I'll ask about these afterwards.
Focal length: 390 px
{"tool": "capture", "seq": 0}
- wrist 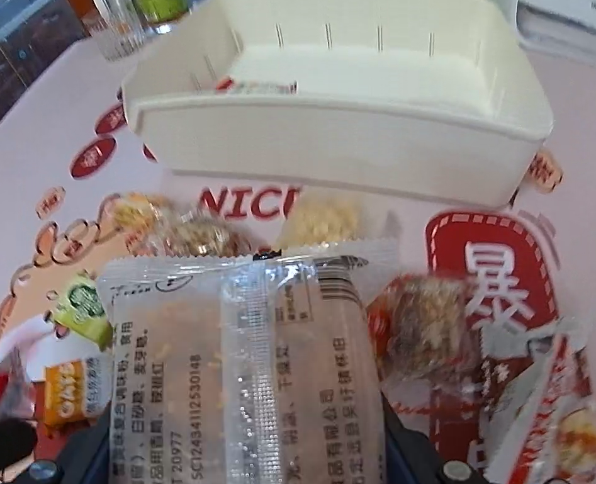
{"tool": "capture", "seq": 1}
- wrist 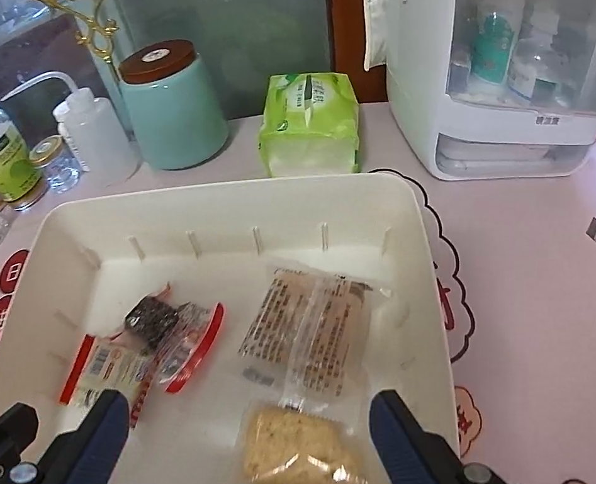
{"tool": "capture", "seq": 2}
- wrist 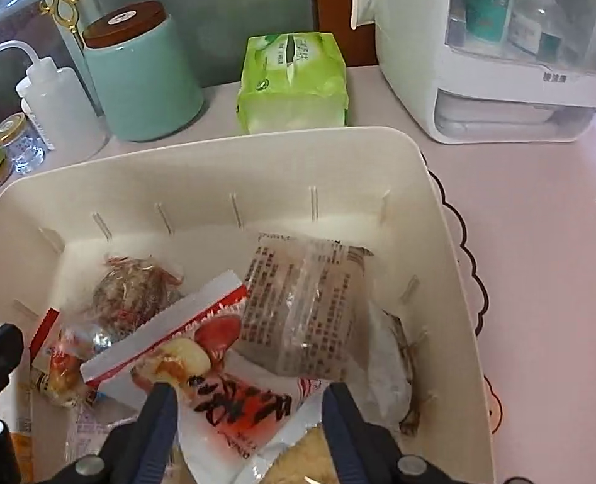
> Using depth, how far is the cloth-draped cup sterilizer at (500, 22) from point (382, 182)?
Straight line: 8.0 inches.
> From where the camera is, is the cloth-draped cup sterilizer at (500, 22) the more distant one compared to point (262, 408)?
Yes
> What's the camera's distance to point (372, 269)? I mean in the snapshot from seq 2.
Its depth is about 9.7 inches.
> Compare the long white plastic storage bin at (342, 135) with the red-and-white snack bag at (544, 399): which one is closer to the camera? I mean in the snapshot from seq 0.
Looks like the red-and-white snack bag.
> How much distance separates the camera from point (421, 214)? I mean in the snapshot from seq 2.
About 9.0 inches from the camera.
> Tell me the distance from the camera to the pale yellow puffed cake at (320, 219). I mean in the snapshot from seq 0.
Maybe 9.5 inches.
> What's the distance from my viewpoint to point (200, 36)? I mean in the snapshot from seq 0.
Looks like 14.4 inches.
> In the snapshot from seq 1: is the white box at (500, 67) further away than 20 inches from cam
No
